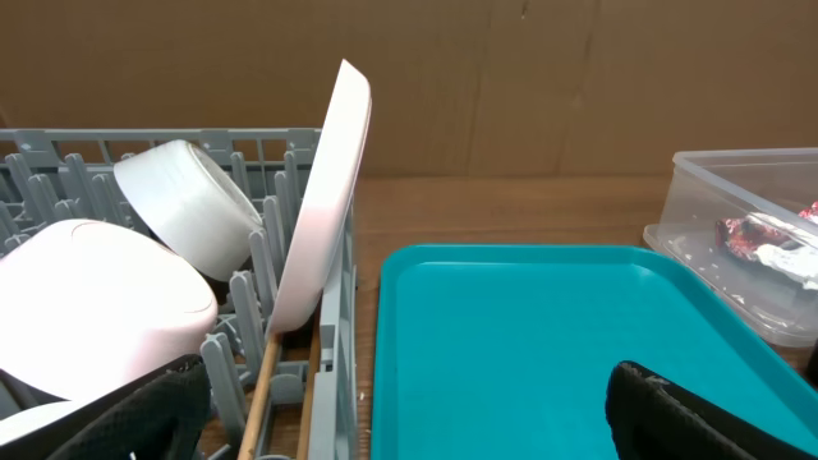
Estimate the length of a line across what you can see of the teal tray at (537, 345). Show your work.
Physical size ≈ 30.6 cm
Opposite edges: (376, 352), (773, 352)
Size in the image = 773 − 376 = 397 px
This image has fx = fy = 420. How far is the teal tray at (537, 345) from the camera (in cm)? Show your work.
Depth = focal length × physical size ÷ size in the image = 420 × 30.6 ÷ 397 = 32.4 cm
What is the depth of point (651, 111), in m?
0.61
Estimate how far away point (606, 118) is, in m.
0.61
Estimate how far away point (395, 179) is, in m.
0.61
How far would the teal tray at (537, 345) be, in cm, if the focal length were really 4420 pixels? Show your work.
Depth = focal length × physical size ÷ size in the image = 4420 × 30.6 ÷ 397 = 340.7 cm
